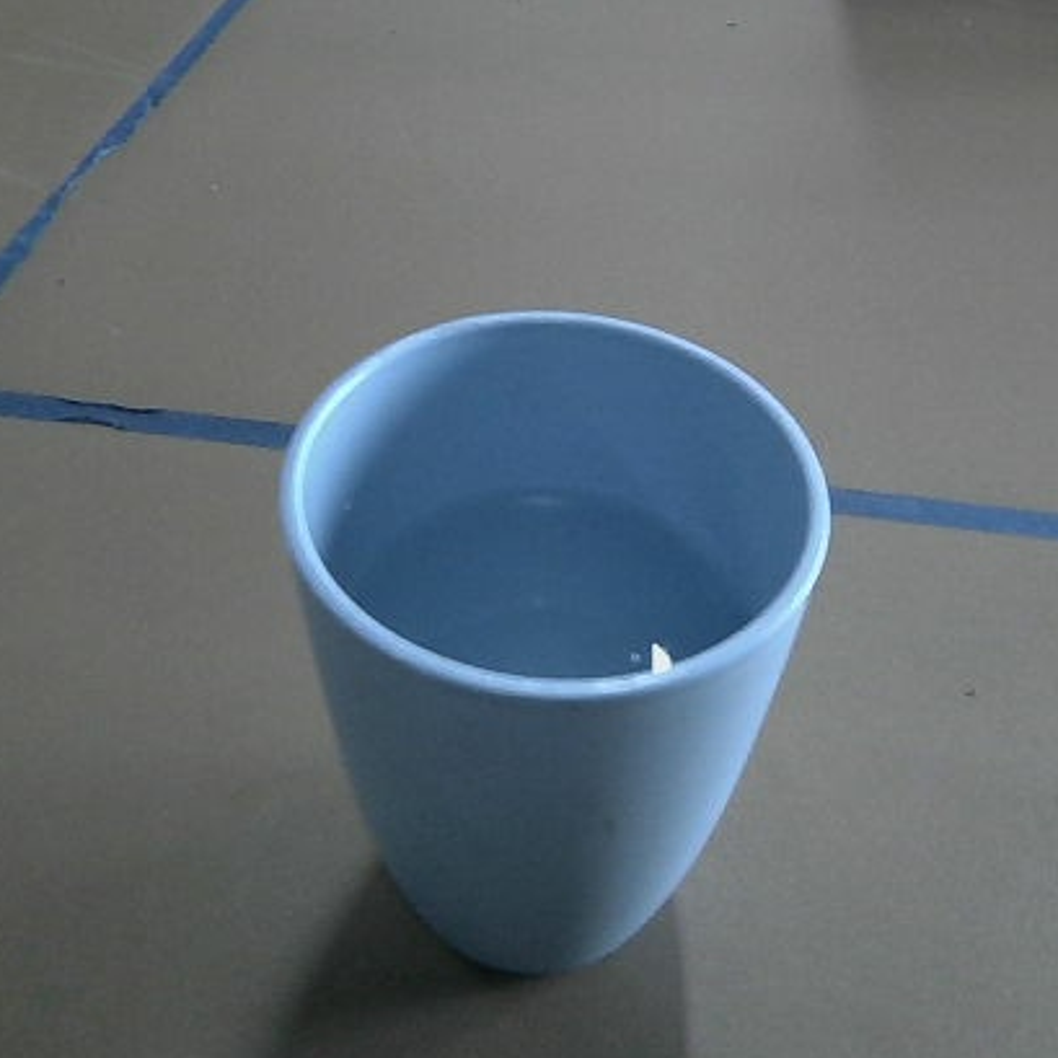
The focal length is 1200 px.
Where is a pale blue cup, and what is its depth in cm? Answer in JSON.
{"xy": [554, 518], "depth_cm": 22.4}
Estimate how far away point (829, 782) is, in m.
0.258
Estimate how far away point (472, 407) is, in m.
0.206
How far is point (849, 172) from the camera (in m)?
0.462
